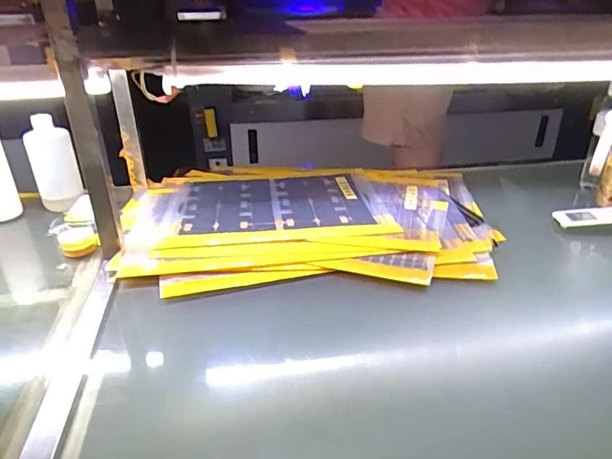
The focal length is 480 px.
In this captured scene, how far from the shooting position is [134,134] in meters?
0.842

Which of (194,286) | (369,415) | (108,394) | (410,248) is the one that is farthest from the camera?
(369,415)

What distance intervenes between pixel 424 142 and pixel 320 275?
3.642 feet

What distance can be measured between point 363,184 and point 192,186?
35.0 cm

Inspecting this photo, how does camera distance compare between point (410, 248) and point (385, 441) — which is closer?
point (410, 248)

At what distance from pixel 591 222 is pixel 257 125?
1.213 meters

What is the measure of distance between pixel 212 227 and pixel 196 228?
27mm

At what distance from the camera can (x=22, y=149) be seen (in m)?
0.760

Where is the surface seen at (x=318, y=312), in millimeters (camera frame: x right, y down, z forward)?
(21, 137, 791)

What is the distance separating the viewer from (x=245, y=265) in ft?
2.323

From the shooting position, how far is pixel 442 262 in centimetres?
71.2

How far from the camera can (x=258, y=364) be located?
0.865 m

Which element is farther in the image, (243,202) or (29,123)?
(243,202)

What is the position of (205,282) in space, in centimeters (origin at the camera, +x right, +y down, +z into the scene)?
(-14.2, 7.5, 67.4)

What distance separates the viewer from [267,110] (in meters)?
1.657

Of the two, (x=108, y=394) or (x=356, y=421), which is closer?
(x=108, y=394)

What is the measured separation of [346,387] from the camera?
0.925 metres

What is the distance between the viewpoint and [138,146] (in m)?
0.868

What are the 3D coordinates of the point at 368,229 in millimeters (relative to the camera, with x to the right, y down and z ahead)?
(102, 1, 780)

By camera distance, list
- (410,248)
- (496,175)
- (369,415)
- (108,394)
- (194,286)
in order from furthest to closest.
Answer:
(496,175), (369,415), (108,394), (410,248), (194,286)

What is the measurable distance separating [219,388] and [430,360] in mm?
405

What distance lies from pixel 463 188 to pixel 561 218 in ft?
0.645

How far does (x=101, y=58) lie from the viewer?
1.808 ft
